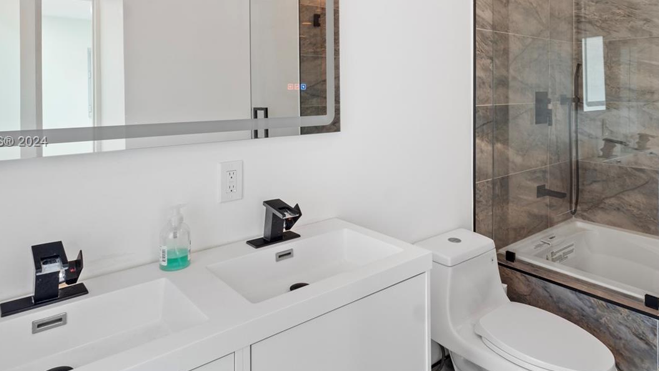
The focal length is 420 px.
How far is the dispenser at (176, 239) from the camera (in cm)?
114.7
